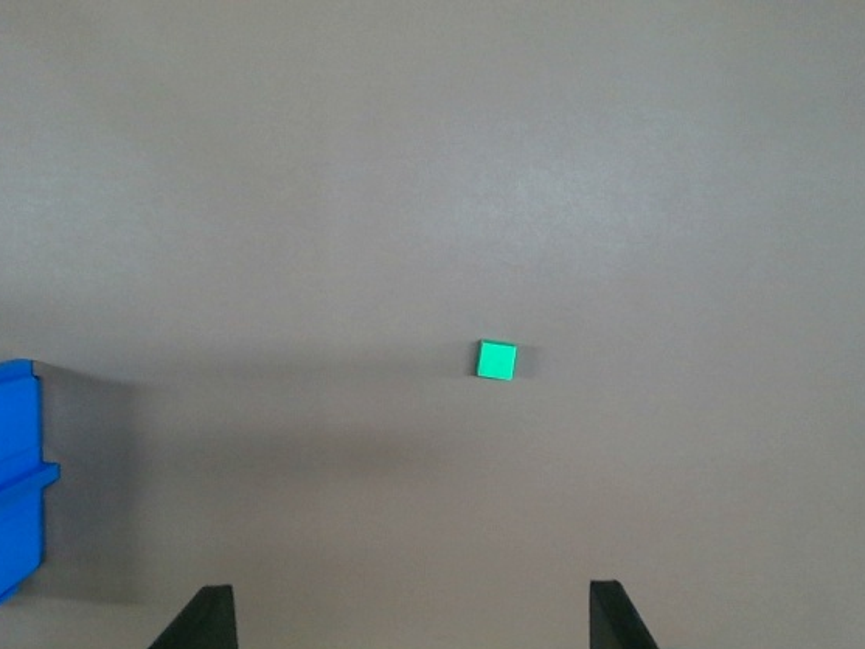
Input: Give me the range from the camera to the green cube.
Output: 61.0 centimeters
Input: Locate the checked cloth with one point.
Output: I can't spot any checked cloth.
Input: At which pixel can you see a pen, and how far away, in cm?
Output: I'd need a view that shows the pen, and this one doesn't.
